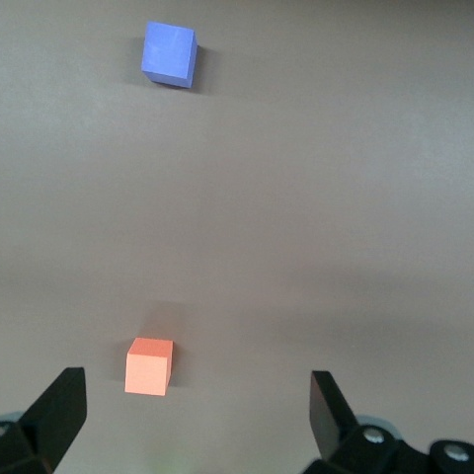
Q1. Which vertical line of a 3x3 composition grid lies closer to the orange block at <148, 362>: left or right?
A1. left

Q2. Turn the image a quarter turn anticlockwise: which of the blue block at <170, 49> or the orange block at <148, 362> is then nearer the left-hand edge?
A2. the blue block

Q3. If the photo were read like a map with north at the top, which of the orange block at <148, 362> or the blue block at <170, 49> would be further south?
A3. the orange block

